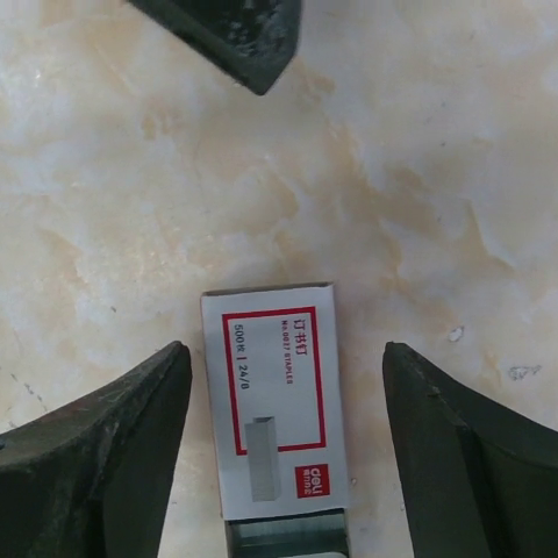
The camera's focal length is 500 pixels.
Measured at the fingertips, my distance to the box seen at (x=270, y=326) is 1 cm.
